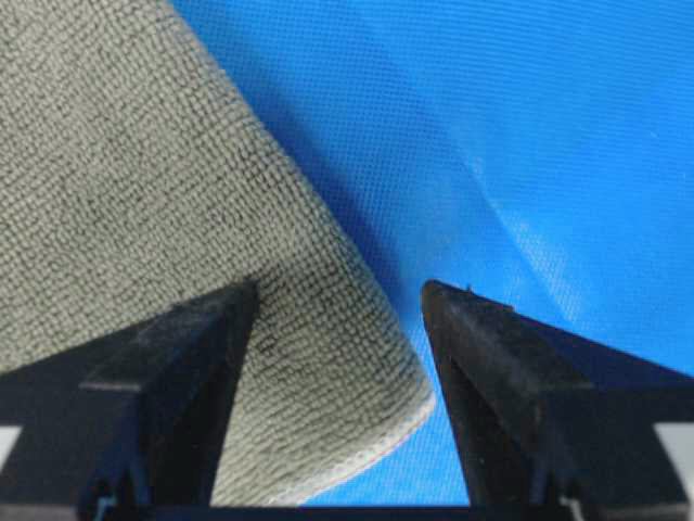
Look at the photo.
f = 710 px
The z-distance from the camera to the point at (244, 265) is 16.4 cm.
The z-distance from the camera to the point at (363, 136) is 16.1 cm.
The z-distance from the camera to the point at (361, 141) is 16.1 cm.
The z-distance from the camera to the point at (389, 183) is 16.3 cm.
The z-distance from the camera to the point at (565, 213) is 17.2 cm.
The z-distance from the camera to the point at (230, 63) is 15.4 cm.
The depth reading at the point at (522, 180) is 16.9 cm.
